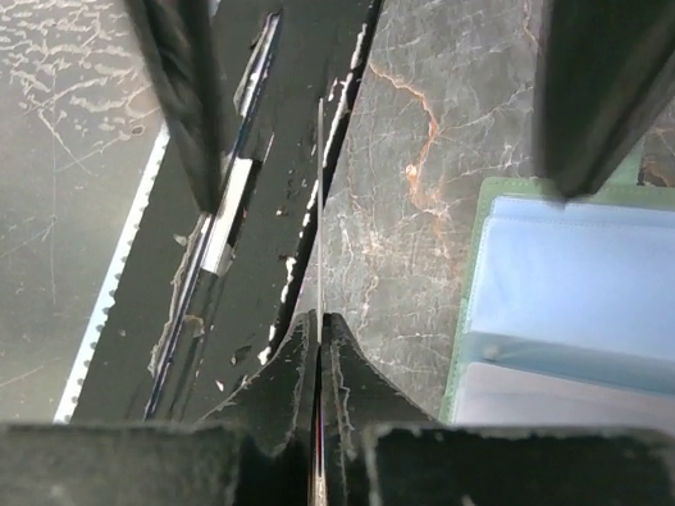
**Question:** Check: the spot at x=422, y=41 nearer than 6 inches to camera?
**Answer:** No.

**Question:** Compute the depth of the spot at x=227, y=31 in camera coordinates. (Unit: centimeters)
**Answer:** 36.2 centimeters.

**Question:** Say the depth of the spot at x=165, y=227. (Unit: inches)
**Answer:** 12.9 inches.

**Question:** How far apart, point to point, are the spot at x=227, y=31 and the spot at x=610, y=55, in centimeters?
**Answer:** 32.6 centimeters.

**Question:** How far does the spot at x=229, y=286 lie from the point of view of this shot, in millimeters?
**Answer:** 301 millimeters.

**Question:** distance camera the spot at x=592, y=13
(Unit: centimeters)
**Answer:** 8.2 centimeters.

